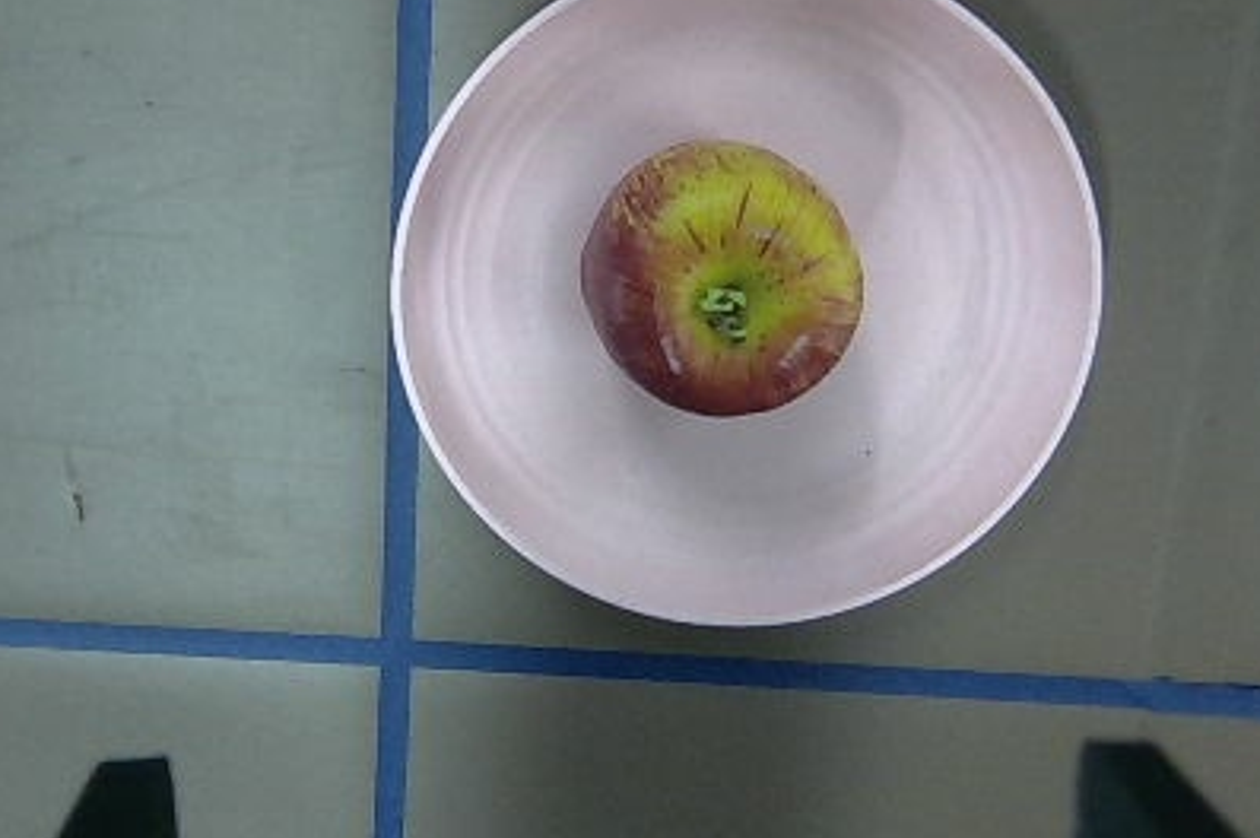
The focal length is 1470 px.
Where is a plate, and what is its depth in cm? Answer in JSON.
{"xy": [804, 509], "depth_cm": 44.7}
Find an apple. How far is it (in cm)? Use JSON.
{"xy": [722, 255], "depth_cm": 36.4}
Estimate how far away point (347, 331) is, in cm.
44.8
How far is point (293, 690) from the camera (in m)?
0.48
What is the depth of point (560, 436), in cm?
44.6
